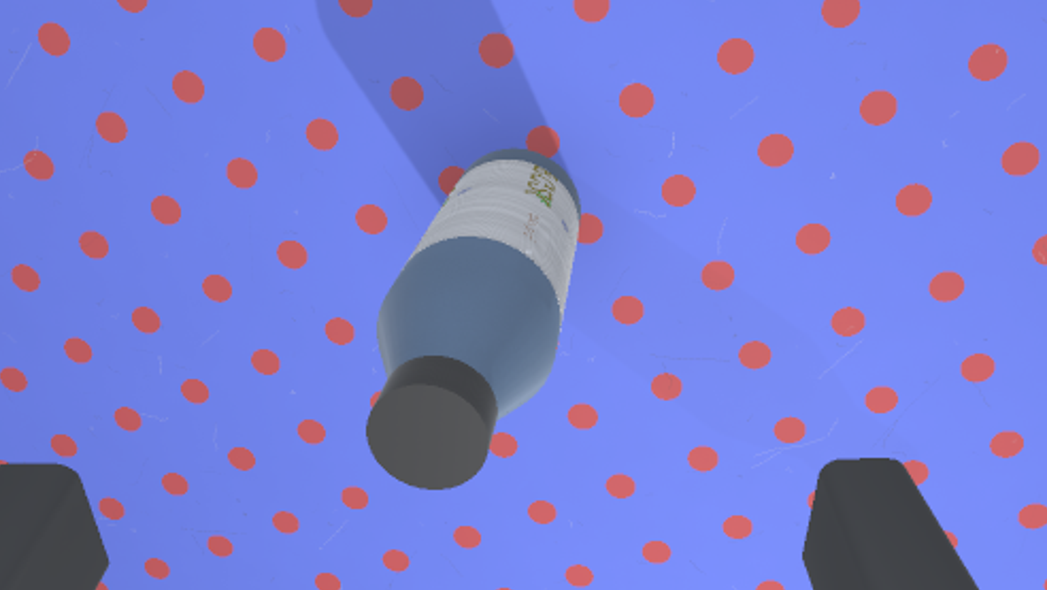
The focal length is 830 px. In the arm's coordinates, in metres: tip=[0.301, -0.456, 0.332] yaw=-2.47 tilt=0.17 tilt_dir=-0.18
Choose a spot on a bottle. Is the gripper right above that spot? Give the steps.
Bottle: at (473, 318)
Where the gripper would land: (585, 80)
Error right in the picture: about -0.021 m
Error up in the picture: about -0.038 m
Picture right, in the arm's axes = (cos(yaw), sin(yaw)) = (cos(-2.47), sin(-2.47)) = (-0.783, -0.622)
Picture up, in the arm's axes = (-sin(yaw), cos(yaw)) = (0.622, -0.783)
Move = error right * picture right + error up * picture up = -0.021 * (-0.783, -0.622) + (-0.038) * (0.622, -0.783) = (-0.007, 0.043) m
Goal = tip + move = (0.301, -0.456) + (-0.007, 0.043) = (0.294, -0.413) m
Distance to move = sqrt((-0.007)^2 + 0.043^2) = 0.044 m
Lined up (within 0.02 m)? 0.044 >= 0.02, so no
